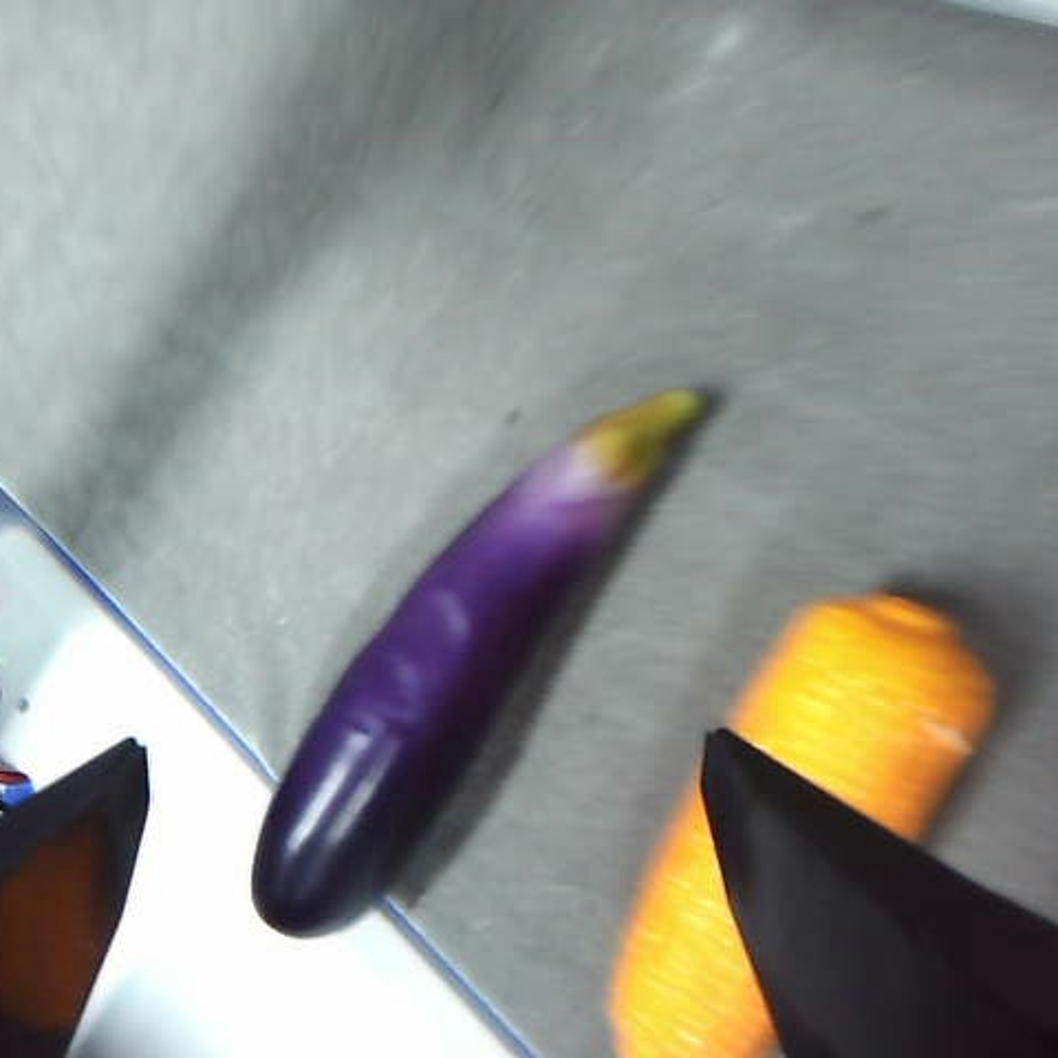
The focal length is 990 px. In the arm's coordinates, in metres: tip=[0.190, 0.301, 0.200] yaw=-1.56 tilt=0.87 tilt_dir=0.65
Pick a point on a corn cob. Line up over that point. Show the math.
Corn cob: at (865, 717)
Where the gripper would land: (808, 800)
Gap right in the picture ~ 0.023 m
Gap up in the picture ~ 0.017 m
Picture right, in the arm's axes = (cos(yaw), sin(yaw)) = (cos(-1.56), sin(-1.56)) = (0.011, -1.000)
Picture up, in the arm's axes = (-sin(yaw), cos(yaw)) = (1.000, 0.011)
Move = gap right * picture right + gap up * picture up = 0.023 * (0.011, -1.000) + 0.017 * (1.000, 0.011) = (0.017, -0.023) m
New position = tip + move = (0.190, 0.301) + (0.017, -0.023) = (0.207, 0.278) m
Length of the move = sqrt(0.017**2 + (-0.023)**2) = 0.029 m
Lined up before the move (within 0.02 m)? 0.029 >= 0.02, so no
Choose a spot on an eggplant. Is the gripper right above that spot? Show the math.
Eggplant: at (452, 673)
Where the gripper would land: (808, 800)
Gap right in the picture ~ -0.086 m
Gap up in the picture ~ 0.034 m
Picture right, in the arm's axes = (cos(yaw), sin(yaw)) = (cos(-1.56), sin(-1.56)) = (0.011, -1.000)
Picture up, in the arm's axes = (-sin(yaw), cos(yaw)) = (1.000, 0.011)
Move = gap right * picture right + gap up * picture up = -0.086 * (0.011, -1.000) + 0.034 * (1.000, 0.011) = (0.033, 0.086) m
New position = tip + move = (0.190, 0.301) + (0.033, 0.086) = (0.223, 0.387) m
Length of the move = sqrt(0.033**2 + 0.086**2) = 0.092 m
Lined up (within 0.02 m)? 0.092 >= 0.02, so no
